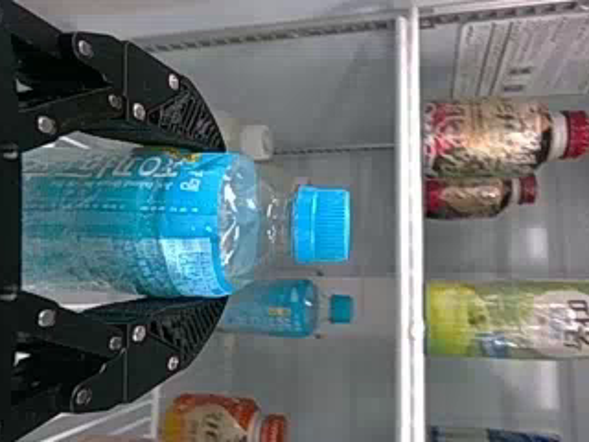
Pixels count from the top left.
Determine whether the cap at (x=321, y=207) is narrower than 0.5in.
No
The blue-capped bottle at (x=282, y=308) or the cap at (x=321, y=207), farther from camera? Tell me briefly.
Looks like the blue-capped bottle.
